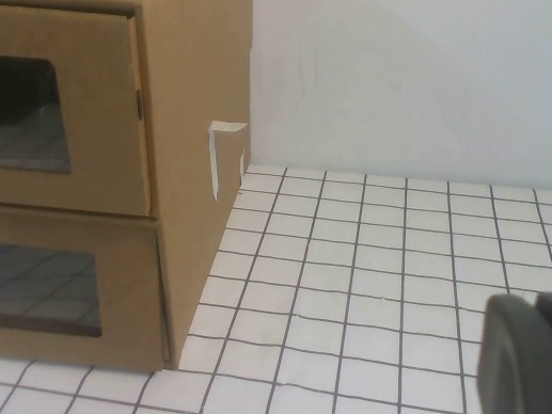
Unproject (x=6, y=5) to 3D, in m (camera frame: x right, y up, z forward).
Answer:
(-0.147, 0.110, 0.359)

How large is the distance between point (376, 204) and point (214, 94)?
0.850 ft

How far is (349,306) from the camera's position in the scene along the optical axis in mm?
580

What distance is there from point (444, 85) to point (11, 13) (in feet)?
1.590

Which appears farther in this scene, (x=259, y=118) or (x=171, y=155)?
(x=259, y=118)

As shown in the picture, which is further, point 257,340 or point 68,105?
point 257,340

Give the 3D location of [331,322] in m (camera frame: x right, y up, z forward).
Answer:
(0.049, -0.102, 0.562)

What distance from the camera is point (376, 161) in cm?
77.5

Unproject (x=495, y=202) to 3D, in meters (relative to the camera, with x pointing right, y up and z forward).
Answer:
(0.250, 0.005, 0.736)

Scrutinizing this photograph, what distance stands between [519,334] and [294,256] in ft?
1.810

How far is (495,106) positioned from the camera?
716 millimetres

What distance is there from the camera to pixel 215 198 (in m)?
0.606

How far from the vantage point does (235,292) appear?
0.594 m

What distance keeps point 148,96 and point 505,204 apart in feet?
1.603

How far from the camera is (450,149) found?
0.752m

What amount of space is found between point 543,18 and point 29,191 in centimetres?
52.4

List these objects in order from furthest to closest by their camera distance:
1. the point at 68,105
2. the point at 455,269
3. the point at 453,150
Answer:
the point at 453,150 → the point at 455,269 → the point at 68,105

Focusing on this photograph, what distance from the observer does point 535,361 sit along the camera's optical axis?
84mm

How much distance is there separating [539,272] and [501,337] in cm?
57.7

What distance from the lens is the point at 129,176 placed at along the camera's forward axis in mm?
405

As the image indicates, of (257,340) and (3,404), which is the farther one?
(257,340)

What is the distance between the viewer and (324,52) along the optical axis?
2.343 feet

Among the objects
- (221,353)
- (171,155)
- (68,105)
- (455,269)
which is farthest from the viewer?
(455,269)
